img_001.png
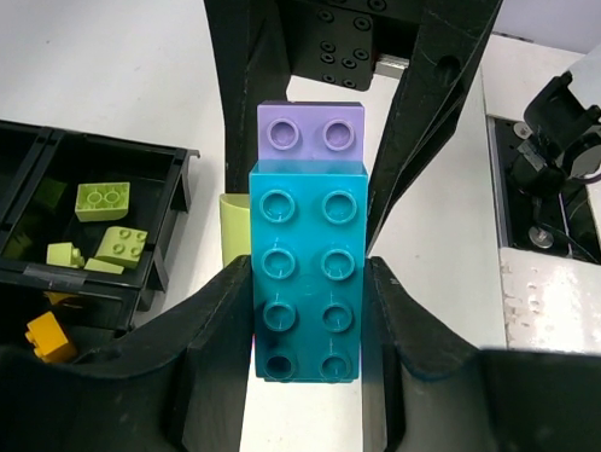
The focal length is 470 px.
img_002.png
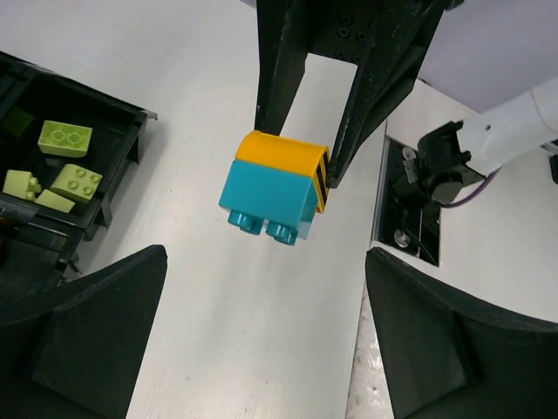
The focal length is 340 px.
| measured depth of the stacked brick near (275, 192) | 122 mm |
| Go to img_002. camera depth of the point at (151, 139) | 438 mm |
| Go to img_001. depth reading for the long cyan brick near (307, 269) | 130 mm |
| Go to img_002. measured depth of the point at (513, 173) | 702 mm |
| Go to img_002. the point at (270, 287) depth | 424 mm |
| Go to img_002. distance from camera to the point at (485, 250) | 590 mm |
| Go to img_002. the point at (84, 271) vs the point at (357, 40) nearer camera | The point at (357, 40) |
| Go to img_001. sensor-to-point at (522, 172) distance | 531 mm |
